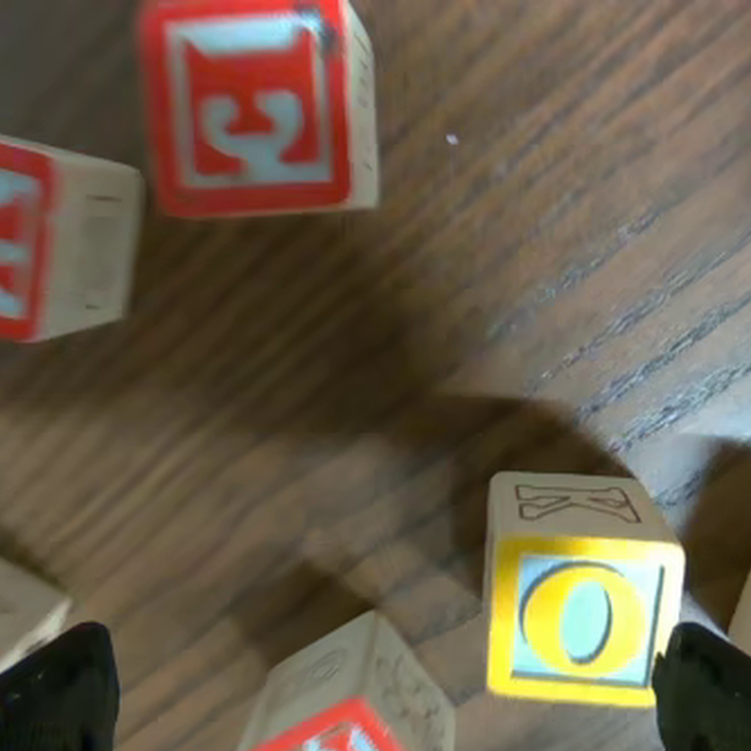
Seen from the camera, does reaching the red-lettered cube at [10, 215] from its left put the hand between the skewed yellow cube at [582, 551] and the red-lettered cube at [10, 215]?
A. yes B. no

B.

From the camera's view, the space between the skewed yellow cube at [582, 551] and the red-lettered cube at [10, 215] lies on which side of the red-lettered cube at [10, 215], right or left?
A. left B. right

B.

